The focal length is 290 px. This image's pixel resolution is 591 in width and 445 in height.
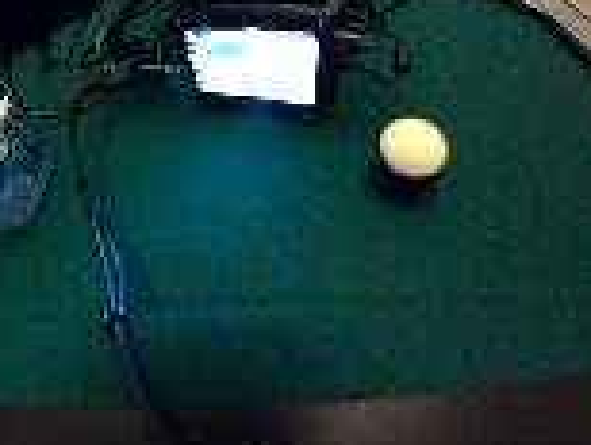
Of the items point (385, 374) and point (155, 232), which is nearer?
point (385, 374)

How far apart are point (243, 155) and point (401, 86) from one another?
17.9 cm

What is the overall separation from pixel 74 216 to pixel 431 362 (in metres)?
0.332

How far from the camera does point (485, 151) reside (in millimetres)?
253

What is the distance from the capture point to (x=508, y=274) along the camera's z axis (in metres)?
0.194

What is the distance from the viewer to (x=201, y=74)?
250 millimetres

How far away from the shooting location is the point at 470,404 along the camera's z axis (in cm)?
15.4

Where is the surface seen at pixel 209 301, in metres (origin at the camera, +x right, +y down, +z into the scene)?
(-0.061, 0.053, 0.196)

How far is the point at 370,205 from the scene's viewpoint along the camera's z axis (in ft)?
0.745

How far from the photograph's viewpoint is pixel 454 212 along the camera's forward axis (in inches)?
8.71

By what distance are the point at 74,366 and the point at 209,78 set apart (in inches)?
10.54

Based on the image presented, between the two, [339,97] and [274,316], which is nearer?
[274,316]

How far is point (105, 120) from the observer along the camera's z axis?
310 millimetres

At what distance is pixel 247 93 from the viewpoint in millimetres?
261

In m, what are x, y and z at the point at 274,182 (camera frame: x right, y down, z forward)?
(-0.017, -0.033, 0.243)

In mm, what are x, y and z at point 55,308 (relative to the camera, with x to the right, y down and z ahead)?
(-211, 58, 199)

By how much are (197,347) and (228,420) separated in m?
0.055

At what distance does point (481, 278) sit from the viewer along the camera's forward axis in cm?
19.4

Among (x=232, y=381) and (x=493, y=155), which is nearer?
(x=232, y=381)

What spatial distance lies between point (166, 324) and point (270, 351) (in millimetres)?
79

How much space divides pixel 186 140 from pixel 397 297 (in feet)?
0.763
